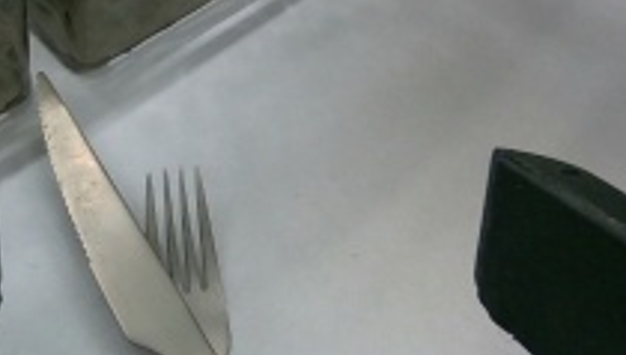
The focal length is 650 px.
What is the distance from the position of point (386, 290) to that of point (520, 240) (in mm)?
141

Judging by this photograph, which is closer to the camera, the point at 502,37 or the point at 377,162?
the point at 377,162

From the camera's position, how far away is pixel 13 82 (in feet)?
0.688

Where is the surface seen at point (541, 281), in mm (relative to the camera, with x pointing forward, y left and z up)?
(91, -29, -13)

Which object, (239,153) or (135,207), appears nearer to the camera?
(135,207)

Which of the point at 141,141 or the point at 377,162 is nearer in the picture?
the point at 141,141

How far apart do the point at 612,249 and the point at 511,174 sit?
0.67 inches

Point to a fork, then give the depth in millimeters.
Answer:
[189, 243], 217 millimeters

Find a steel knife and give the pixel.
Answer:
(132,261)

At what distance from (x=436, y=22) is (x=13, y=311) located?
0.225 metres

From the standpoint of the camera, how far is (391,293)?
23.2 cm

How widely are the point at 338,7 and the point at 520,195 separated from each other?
0.734 feet

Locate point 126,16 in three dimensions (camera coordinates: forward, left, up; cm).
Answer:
(23.3, 7.0, 6.1)

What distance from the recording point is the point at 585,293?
3.35 inches

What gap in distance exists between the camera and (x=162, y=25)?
0.257m

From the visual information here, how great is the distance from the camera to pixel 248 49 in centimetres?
27.2

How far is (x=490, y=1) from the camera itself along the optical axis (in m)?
0.333

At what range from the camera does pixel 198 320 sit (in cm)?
20.4

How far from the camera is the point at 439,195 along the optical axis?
0.855ft
